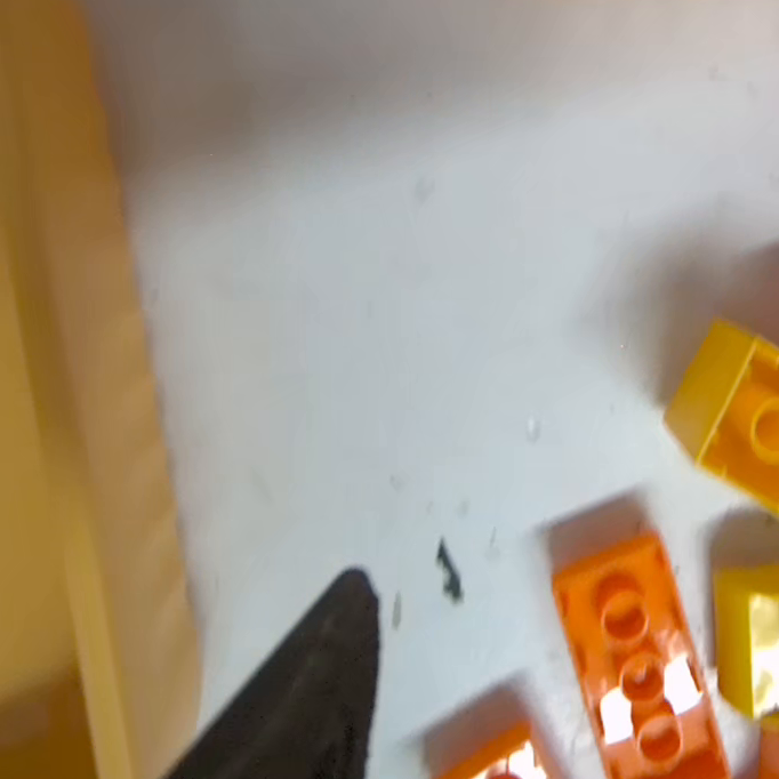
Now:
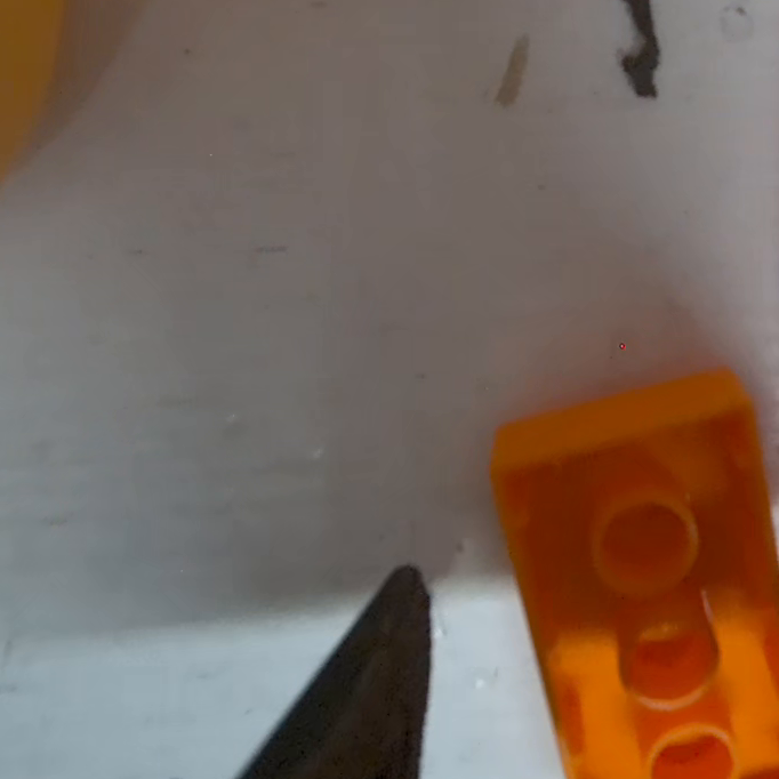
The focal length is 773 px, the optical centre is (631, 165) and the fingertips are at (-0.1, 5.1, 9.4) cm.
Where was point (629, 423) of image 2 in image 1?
[479, 769]
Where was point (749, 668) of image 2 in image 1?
out of view
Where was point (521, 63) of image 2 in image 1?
[399, 606]
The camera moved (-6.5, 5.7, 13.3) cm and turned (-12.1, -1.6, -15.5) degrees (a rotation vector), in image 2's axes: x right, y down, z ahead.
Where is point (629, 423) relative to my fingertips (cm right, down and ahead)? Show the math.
In image 1: (479, 769)
Lens distortion: small
Without the rotation = (479, 769) rotated by (12.1, 1.6, 15.5) degrees = (402, 490)
Shift in x = 402 − 629 = -227 px
Pixels from centre = 402 − 631 = -229 px
Depth = (focal length × move right − pixels from centre × move ahead) ÷ shift = (773 × (-6.5) − (-229) × 13.3) ÷ (-227) = (-5024.5 − (-3045.7)) ÷ (-227) = -1978.8 ÷ (-227) = 8.7 cm
Right of the camera ≈ 0.0 cm
Down from the camera ≈ 2.7 cm
From the fingertips = (right, down, depth) − fingertips = (0.0, 2.7, 8.7) − (-0.1, 5.1, 9.4) = (0.1, -2.4, -0.7) cm
If I closed now, would that point be between the fingertips? no
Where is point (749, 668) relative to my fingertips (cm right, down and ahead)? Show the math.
In image 1: out of view, so can't triangulate
Depth by eye ≈ 10.3 cm
Right of the camera ≈ 1.6 cm
Down from the camera ≈ 6.3 cm
From the fingertips = (right, down, depth) − fingertips = (1.6, 6.3, 10.3) − (-0.1, 5.1, 9.4) = (1.7, 1.2, 0.9) cm
If I closed now, would that point be between the fingertips? maybe
